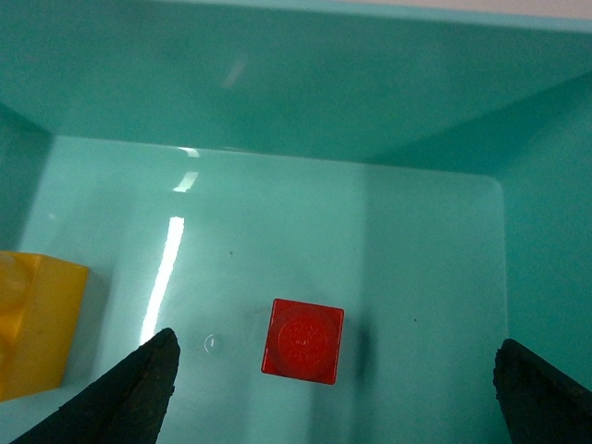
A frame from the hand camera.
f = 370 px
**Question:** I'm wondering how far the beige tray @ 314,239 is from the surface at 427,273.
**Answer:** This image doesn't seem to have a beige tray in it.

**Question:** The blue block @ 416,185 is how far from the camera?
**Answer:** I don't see the blue block anywhere in the frame.

